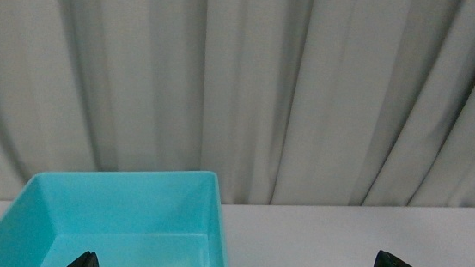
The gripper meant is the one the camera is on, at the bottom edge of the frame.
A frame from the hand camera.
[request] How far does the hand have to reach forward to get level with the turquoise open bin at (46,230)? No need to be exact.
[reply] 294 millimetres
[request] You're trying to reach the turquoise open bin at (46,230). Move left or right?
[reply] left
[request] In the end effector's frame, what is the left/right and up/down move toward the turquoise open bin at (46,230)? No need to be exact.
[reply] 217 millimetres to the left, 220 millimetres down
